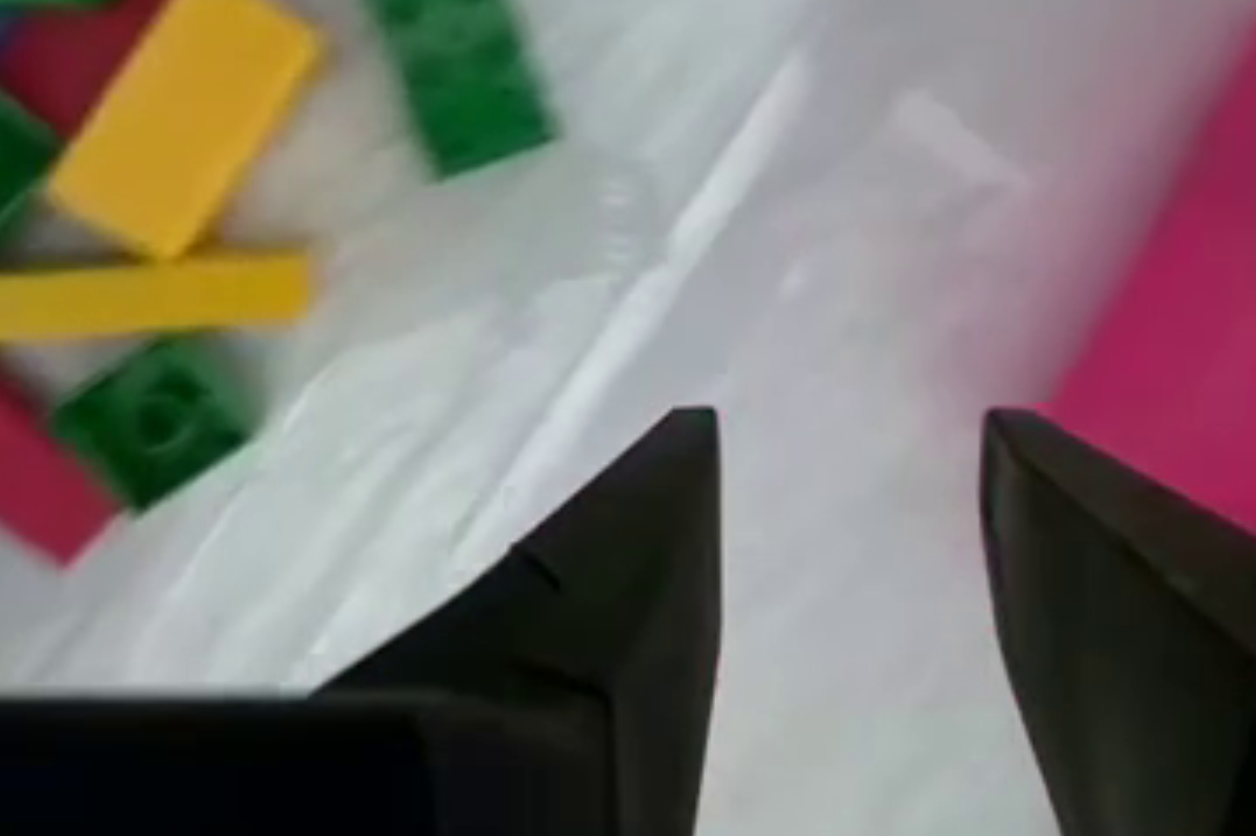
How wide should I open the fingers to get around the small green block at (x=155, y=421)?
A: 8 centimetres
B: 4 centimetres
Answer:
B: 4 centimetres
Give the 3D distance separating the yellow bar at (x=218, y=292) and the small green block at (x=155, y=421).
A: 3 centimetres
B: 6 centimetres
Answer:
A: 3 centimetres
